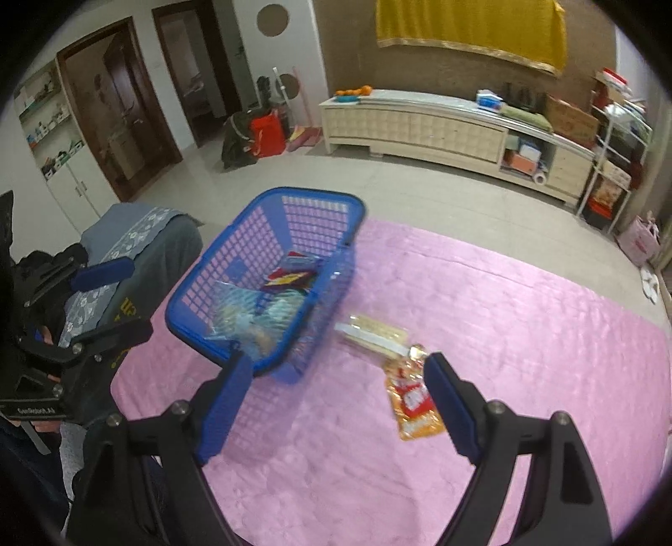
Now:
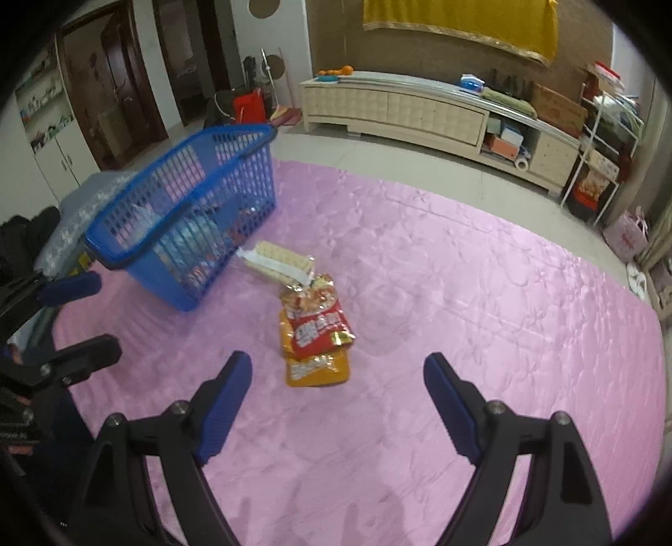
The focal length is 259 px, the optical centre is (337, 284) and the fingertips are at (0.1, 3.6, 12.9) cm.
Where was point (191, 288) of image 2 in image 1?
[299, 366]
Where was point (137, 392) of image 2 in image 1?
[250, 461]
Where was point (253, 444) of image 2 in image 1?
[376, 488]
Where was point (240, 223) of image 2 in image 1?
[334, 297]
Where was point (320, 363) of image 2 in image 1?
[426, 421]
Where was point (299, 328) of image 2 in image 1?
[407, 395]
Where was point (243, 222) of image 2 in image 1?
[335, 296]
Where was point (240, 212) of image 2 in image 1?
[328, 285]
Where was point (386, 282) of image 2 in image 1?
[466, 346]
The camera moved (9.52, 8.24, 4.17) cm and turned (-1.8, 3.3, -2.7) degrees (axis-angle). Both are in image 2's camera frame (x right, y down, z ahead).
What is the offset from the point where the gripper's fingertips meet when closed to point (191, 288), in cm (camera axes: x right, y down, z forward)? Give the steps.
Match in image 1: (299, 366)
Lens distortion: too large to triangulate
Estimated depth ~ 25.4 cm
Right of the camera ~ -16.1 cm
Down from the camera ~ 0.4 cm
From the fingertips = (right, down, depth) - fingertips = (-16.1, 0.4, 25.4) - (0.1, 3.6, 12.9) = (-16.2, -3.2, 12.5) cm
Would closing now pinch that exact spot? no
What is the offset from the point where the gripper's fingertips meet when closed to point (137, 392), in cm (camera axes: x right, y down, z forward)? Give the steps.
Match in image 1: (250, 461)
Lens distortion: too large to triangulate
Estimated depth ~ 21.0 cm
Right of the camera ~ -23.0 cm
Down from the camera ~ 12.4 cm
From the fingertips = (right, down, depth) - fingertips = (-23.0, 12.4, 21.0) - (0.1, 3.6, 12.9) = (-23.1, 8.8, 8.1) cm
Would closing now pinch that exact spot? no
